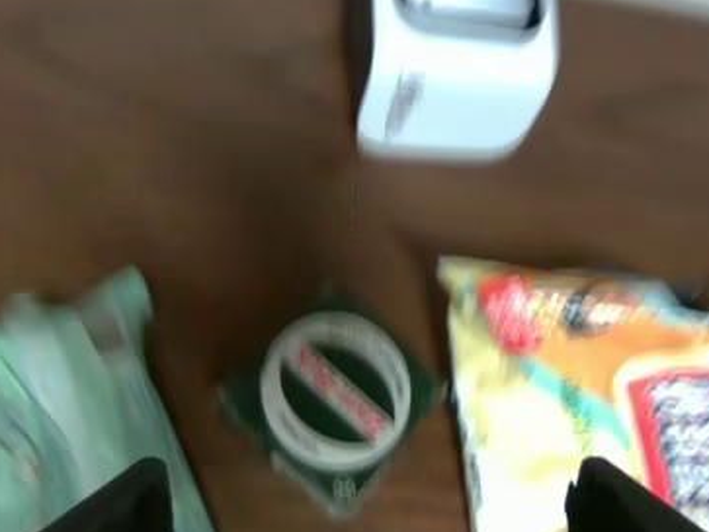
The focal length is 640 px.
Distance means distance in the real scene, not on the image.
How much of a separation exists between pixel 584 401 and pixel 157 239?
0.182 metres

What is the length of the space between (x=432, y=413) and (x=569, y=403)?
57 millimetres

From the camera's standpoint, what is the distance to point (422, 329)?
280 mm

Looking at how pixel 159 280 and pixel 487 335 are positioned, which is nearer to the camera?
pixel 487 335

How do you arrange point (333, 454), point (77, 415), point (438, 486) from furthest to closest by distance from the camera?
1. point (438, 486)
2. point (333, 454)
3. point (77, 415)

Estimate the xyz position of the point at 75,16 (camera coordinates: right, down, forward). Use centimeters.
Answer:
(-13.2, -11.7, 30.1)

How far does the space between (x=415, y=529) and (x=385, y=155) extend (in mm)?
171

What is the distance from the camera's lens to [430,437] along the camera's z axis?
26.1 cm

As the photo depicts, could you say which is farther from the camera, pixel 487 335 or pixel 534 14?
pixel 534 14

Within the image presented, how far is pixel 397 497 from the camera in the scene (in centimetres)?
24.8

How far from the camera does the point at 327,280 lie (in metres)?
0.278

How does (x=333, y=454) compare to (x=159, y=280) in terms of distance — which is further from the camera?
(x=159, y=280)

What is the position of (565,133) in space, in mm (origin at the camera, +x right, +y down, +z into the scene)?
(119, -74, 355)

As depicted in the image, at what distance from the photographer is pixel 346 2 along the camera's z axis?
1.150ft

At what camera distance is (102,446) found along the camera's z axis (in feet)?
0.640

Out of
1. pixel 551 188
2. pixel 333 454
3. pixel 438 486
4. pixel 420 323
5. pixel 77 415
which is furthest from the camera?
pixel 551 188

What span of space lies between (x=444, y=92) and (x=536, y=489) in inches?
6.65

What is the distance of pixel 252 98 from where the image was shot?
30.8cm

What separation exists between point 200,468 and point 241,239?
0.314 ft

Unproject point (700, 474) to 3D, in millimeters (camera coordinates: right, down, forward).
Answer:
(123, 74, 222)

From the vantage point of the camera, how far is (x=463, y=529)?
0.249 metres

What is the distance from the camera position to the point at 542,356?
0.743 feet

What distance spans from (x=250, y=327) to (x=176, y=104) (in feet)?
0.371
